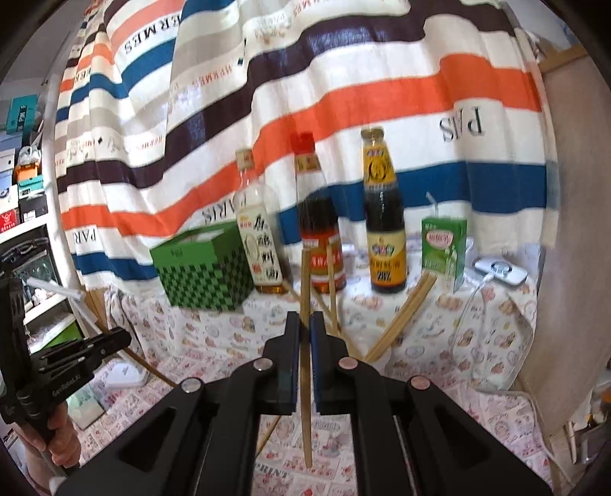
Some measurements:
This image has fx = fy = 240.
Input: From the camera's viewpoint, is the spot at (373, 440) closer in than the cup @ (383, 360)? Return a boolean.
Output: True
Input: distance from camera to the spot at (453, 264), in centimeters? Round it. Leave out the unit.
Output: 29
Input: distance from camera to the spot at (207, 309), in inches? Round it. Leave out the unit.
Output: 17
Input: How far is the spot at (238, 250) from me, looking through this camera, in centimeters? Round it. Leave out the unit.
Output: 40
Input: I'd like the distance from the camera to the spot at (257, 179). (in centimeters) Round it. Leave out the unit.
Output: 36
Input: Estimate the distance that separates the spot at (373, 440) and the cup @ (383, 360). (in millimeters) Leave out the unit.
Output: 265
